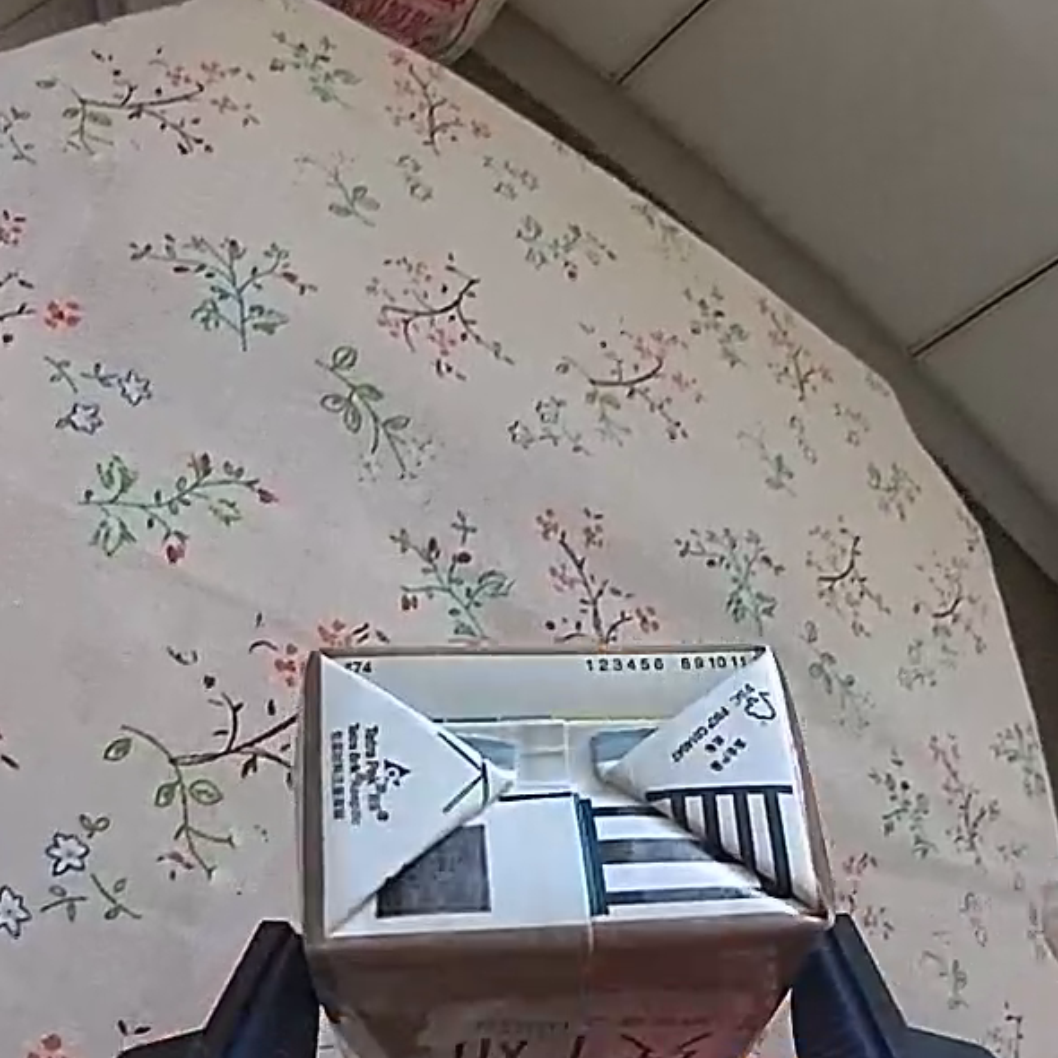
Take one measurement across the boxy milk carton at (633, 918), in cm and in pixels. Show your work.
Real size ≈ 5.0 cm
Edge pixels: (303, 924), (830, 916)
Size in pixels = sqrt((830 - 303)^2 + (924 - 916)^2) = 527 px
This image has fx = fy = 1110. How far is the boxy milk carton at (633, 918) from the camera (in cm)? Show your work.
Distance from the camera = focal length * real size / size in pixels = 1110 * 5.0 / 527 = 10.5 cm
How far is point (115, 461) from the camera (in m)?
0.255
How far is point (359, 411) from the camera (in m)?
0.313
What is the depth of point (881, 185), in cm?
91.6
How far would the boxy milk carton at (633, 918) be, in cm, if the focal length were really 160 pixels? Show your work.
Distance from the camera = focal length * real size / size in pixels = 160 * 5.0 / 527 = 1.5 cm
